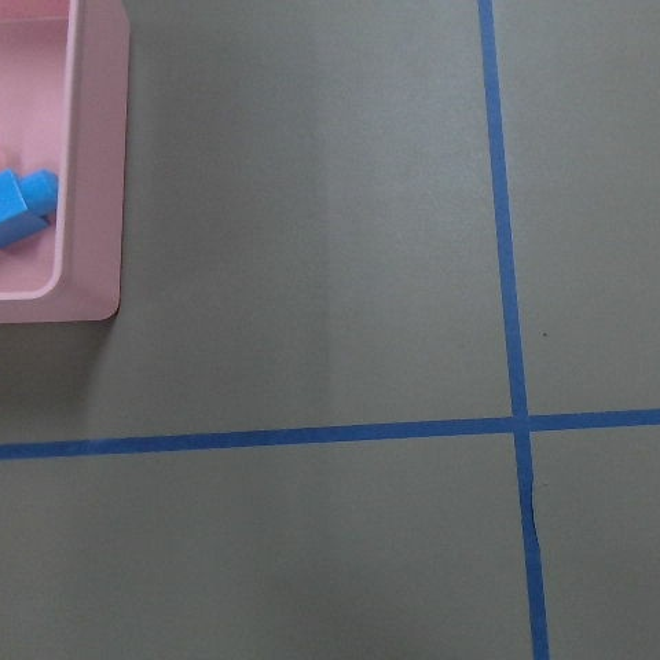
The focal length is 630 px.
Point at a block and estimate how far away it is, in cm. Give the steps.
Pixel: (7, 206)
Endpoints: (0, 174), (26, 237)
Apparent size = √((26 - 0)² + (237 - 174)²) = 68 px
Real size ≈ 4.2 cm
Depth = focal length · real size / apparent size = 630 · 4.2 / 68 = 38.9 cm
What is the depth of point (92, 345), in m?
0.413
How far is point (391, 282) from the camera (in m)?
0.419
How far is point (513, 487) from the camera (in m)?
0.395
